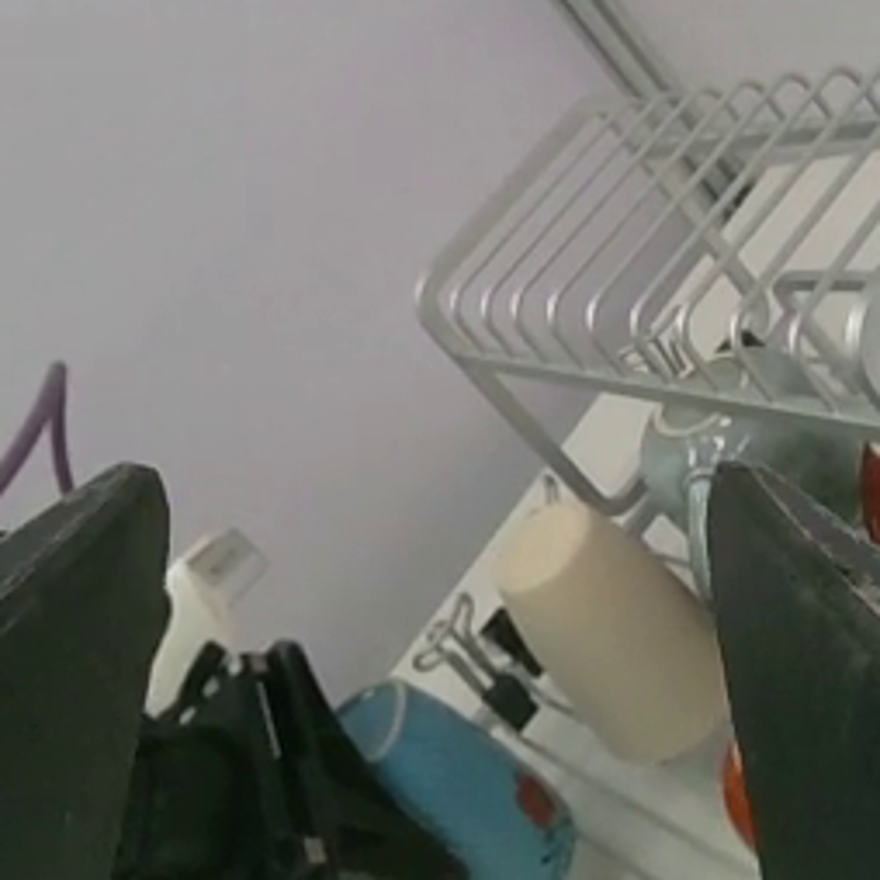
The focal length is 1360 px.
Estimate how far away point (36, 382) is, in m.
0.835
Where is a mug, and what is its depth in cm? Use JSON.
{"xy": [434, 760], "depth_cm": 55.8}
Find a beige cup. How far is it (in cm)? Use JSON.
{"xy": [611, 621], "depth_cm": 56.8}
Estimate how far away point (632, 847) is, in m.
0.629
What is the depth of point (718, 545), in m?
0.146
